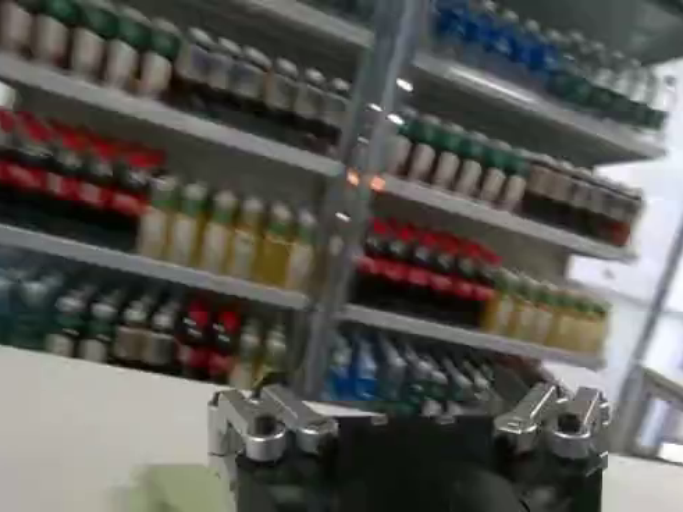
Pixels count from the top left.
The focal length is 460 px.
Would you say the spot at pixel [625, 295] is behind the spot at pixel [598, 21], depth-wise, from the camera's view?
Yes.

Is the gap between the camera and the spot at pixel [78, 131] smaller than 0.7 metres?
No.

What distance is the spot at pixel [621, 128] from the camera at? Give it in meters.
1.40 metres.

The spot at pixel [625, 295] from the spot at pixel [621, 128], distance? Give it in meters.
0.96 metres.

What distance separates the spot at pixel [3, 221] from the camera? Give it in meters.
1.10 metres.

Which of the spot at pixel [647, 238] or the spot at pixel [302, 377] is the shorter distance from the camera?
The spot at pixel [302, 377].

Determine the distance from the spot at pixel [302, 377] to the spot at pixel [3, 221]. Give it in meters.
0.78 metres.

